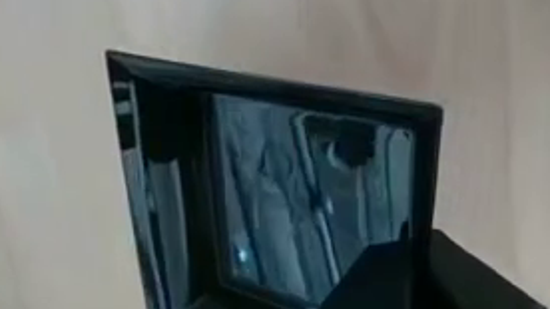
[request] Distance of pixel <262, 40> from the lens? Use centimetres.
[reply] approximately 16.4 centimetres
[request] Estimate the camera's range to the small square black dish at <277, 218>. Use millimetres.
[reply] approximately 131 millimetres
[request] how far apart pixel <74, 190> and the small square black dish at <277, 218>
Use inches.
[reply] approximately 3.0 inches
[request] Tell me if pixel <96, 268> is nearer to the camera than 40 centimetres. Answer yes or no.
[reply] yes
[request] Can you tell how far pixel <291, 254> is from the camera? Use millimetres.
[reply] approximately 133 millimetres
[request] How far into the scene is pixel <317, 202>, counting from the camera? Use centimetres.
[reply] approximately 12.5 centimetres
